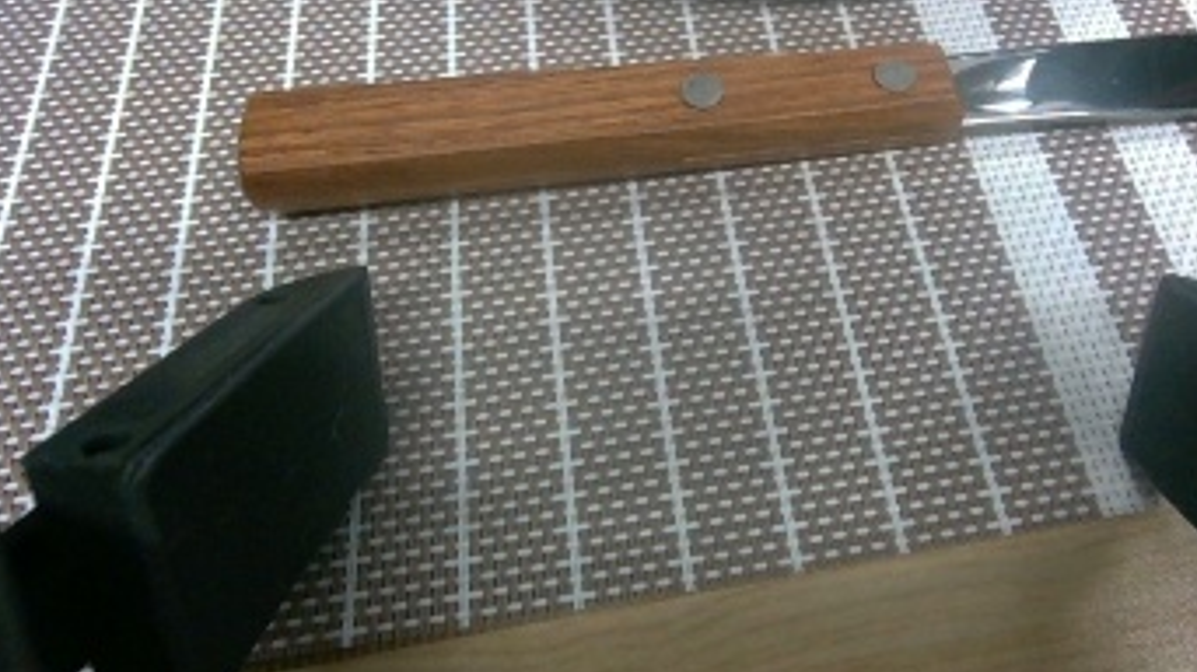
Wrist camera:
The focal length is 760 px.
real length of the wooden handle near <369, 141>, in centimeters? 10 cm
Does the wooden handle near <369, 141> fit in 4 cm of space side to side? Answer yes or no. Yes
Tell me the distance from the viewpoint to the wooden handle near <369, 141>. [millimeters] 101 mm
